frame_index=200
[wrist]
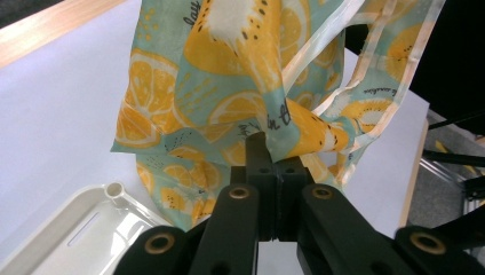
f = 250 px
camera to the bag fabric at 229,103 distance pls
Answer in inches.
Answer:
4 in.
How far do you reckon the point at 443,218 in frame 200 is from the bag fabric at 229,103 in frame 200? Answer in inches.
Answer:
63 in.
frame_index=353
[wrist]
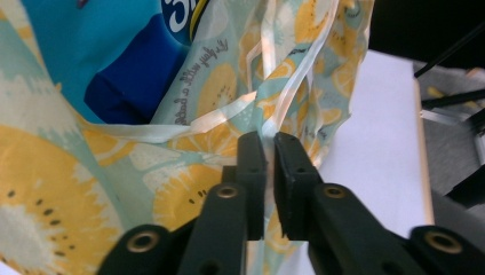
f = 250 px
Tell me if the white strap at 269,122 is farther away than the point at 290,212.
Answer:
Yes.
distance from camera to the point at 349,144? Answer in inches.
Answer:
13 in.
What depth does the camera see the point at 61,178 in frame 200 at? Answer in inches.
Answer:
10 in.
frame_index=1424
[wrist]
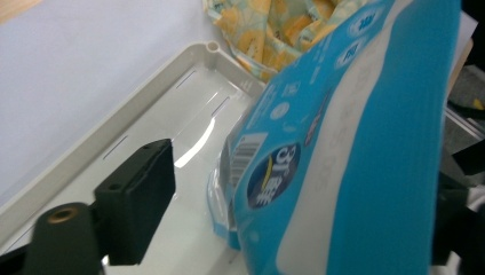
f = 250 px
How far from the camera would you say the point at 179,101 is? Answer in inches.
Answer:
12 in.
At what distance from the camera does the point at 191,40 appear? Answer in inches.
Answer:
13 in.
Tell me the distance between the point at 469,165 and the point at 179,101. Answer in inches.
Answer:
27 in.
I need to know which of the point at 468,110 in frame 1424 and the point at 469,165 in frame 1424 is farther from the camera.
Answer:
The point at 468,110 in frame 1424.
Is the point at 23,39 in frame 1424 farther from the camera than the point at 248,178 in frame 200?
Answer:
Yes.
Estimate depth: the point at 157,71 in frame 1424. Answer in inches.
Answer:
11 in.
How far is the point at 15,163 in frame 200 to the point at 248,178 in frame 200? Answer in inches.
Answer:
11 in.
